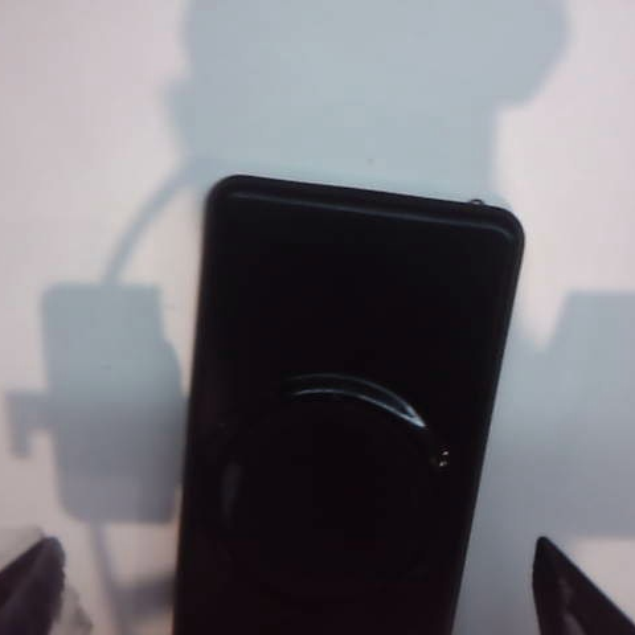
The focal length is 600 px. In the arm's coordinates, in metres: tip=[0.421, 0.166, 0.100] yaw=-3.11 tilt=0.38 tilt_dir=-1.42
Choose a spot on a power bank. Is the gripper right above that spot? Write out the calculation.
Power bank: at (344, 423)
Going straight down, the gripper lands at: (323, 449)
Offset right in the image ≈ 0.005 m
Offset up in the image ≈ 0.006 m
Image right, in the arm's axes = (cos(yaw), sin(yaw)) = (cos(-3.11), sin(-3.11)) = (-1.000, -0.032)
Image up, in the arm's axes = (-sin(yaw), cos(yaw)) = (0.032, -1.000)
Move = offset right · image right + offset up · image up = 0.005 · (-1.000, -0.032) + 0.006 · (0.032, -1.000) = (-0.005, -0.006) m
New position = tip + move = (0.421, 0.166) + (-0.005, -0.006) = (0.416, 0.160) m
Distance to move = √((-0.005)² + (-0.006)²) = 0.008 m
Lined up (within 0.02 m)? 0.008 < 0.02, so yes
